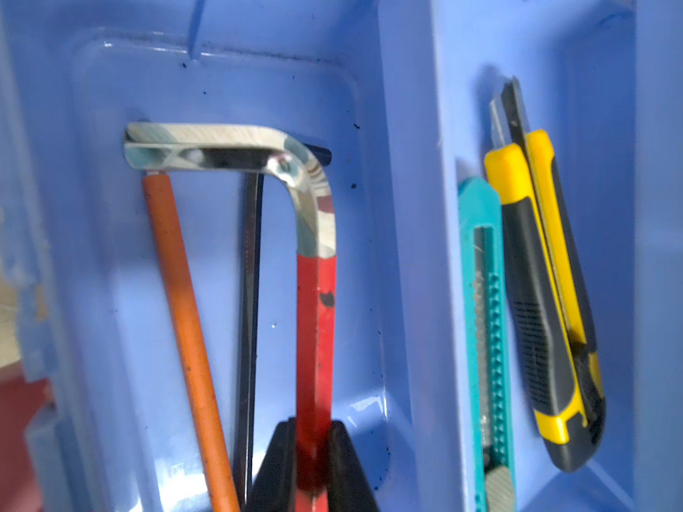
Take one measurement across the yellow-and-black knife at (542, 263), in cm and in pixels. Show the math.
Real size ~ 15.9 cm
Opposite edges: (510, 80), (578, 468)
Apparent size = sqrt((578 - 510)**2 + (468 - 80)**2) = 394 px
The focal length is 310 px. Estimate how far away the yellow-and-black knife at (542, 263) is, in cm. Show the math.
Depth = focal length * real size / apparent size = 310 * 15.9 / 394 = 12.5 cm
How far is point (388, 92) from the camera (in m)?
0.097
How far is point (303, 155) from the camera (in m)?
0.074
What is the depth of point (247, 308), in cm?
15.4
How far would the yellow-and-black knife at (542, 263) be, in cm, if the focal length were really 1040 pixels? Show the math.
Depth = focal length * real size / apparent size = 1040 * 15.9 / 394 = 42.0 cm
